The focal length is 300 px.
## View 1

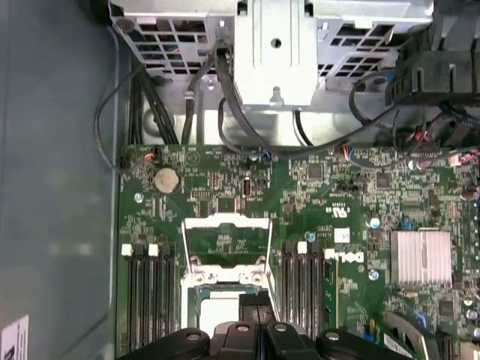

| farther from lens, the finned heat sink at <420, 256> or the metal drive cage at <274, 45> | The finned heat sink. |
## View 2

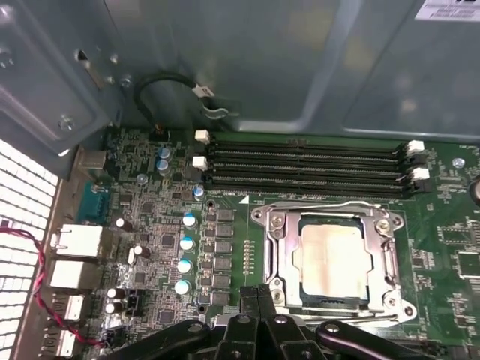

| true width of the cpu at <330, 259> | 4.8 cm. |
